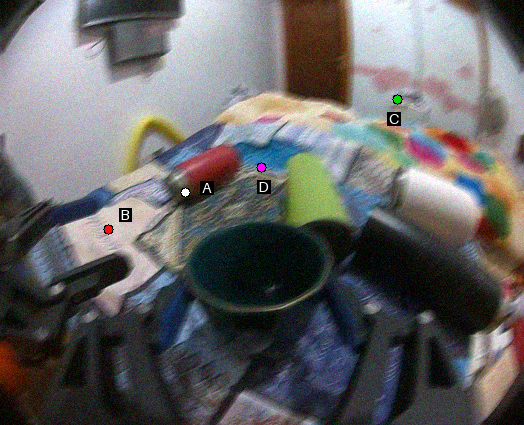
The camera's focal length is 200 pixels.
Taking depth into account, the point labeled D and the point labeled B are 0.29 m apart.
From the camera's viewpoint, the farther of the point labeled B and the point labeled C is the point labeled C.
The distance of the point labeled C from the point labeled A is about 1.74 m.
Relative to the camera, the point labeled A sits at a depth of 0.28 m.
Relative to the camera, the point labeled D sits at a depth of 0.37 m.
